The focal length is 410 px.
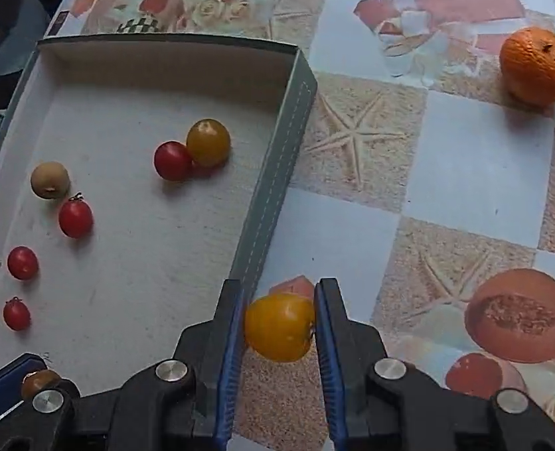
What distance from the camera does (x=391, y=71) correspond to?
0.188m

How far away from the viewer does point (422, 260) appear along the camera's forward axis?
0.563 ft

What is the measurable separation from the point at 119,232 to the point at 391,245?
0.148 metres

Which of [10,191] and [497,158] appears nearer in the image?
[497,158]

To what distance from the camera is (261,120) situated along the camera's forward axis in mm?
204

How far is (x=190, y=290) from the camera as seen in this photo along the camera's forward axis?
202 mm

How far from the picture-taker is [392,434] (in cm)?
6.8

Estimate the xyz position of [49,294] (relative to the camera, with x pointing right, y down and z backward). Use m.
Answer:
(-0.148, 0.047, -0.234)

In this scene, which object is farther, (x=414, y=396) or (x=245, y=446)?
(x=245, y=446)

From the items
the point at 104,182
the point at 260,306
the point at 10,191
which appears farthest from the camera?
the point at 10,191

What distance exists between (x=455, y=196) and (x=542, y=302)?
6.4 centimetres

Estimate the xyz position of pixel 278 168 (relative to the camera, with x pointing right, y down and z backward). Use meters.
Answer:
(0.000, -0.025, -0.176)

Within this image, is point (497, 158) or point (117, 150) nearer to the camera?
point (497, 158)

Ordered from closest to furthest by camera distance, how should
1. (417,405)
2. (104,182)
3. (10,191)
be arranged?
(417,405) < (104,182) < (10,191)

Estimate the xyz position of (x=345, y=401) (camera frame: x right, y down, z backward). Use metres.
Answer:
(0.013, 0.035, -0.075)

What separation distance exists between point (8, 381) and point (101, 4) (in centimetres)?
28.0

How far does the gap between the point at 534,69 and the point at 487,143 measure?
42 mm

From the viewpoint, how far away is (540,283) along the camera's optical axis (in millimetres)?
152

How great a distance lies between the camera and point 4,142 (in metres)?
0.241

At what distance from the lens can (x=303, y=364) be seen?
7.17 inches

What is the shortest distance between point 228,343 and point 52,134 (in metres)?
0.245

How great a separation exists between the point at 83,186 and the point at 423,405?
0.765 feet

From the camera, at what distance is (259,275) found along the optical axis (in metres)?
0.191
